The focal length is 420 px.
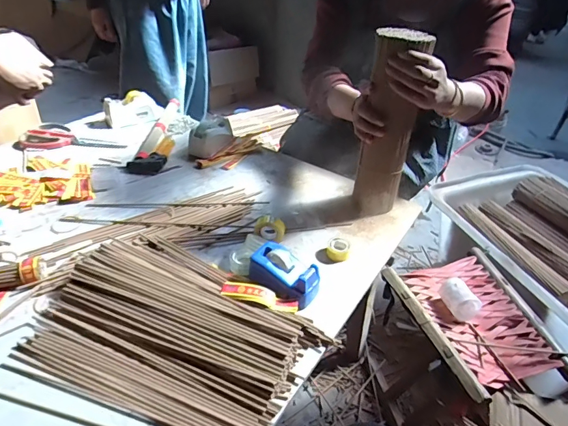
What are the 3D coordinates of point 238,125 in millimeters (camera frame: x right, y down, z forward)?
(-147, -287, 1378)

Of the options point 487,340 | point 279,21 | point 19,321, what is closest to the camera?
point 19,321

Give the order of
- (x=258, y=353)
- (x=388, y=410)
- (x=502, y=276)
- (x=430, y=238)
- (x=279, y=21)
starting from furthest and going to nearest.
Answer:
(x=279, y=21), (x=430, y=238), (x=388, y=410), (x=502, y=276), (x=258, y=353)

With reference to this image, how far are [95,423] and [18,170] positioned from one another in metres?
0.565

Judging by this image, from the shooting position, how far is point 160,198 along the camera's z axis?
2.546ft

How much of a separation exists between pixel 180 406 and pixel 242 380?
0.070 metres

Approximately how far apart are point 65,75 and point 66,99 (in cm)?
29.8

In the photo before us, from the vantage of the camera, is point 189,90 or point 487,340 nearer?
point 487,340

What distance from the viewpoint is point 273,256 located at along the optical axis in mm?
592

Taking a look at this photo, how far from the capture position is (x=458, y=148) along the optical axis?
182.4cm

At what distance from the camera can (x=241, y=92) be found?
217.7 cm

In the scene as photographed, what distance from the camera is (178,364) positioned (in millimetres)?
502

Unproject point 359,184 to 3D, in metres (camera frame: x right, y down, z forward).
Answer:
(0.138, -0.051, 0.741)

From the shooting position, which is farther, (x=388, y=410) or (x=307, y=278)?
(x=388, y=410)

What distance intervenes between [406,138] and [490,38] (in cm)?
34.7

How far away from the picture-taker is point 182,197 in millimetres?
783

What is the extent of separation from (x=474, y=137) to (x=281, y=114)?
1079mm

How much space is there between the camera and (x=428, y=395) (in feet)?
3.036

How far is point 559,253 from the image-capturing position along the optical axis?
884mm

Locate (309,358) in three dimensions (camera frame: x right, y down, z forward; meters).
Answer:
(0.032, 0.183, 0.522)

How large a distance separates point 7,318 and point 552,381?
3.386ft

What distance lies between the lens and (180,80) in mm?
1352

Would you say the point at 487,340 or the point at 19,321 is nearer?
the point at 19,321
